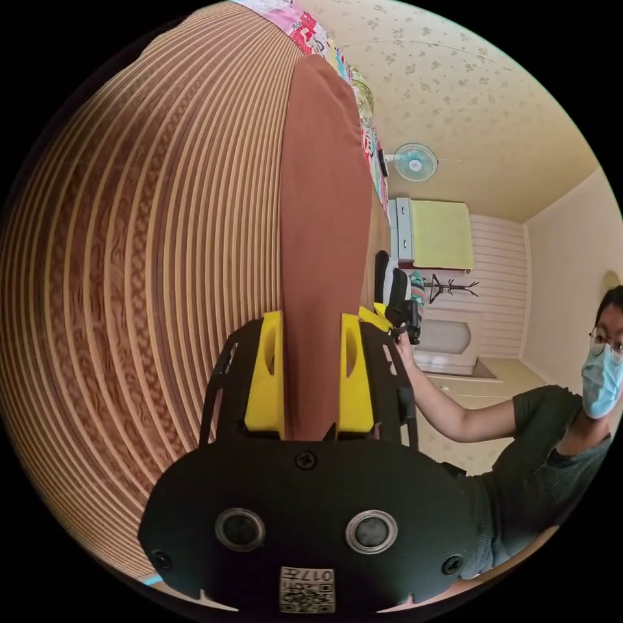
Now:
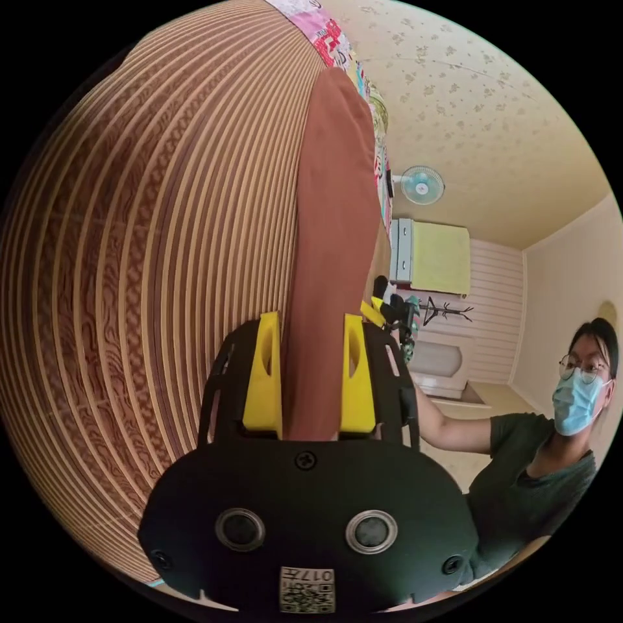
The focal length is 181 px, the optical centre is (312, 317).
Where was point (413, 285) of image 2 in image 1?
[416, 263]
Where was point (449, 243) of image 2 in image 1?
[448, 219]
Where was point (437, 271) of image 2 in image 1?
[439, 248]
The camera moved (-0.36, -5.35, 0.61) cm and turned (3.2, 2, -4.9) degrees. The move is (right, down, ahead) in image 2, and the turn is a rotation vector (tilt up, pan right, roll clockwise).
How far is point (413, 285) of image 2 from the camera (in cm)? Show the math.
In image 1: (416, 263)
Lens distortion: too large to triangulate
Depth by eye ~ 257.8 cm
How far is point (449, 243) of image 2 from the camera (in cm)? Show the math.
In image 1: (448, 219)
Lens distortion: too large to triangulate
Depth by eye ~ 229.1 cm
